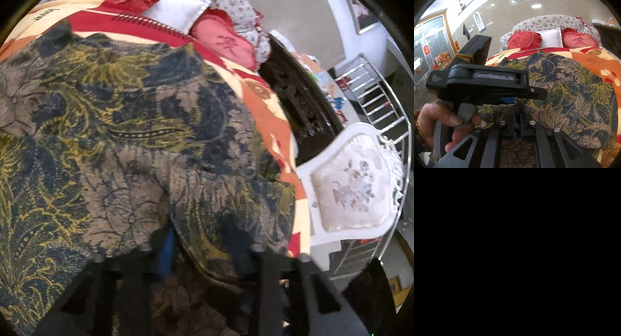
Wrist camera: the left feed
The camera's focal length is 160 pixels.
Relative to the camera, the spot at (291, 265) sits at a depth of 6.3cm.
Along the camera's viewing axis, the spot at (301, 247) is 31.2cm out.
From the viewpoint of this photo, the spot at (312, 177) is 56.0cm away.
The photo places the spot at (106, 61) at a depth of 8.5cm.
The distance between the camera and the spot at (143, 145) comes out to 11.2cm.
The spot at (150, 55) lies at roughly 10.8cm from the camera.
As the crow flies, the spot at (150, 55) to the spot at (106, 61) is 4.2cm.
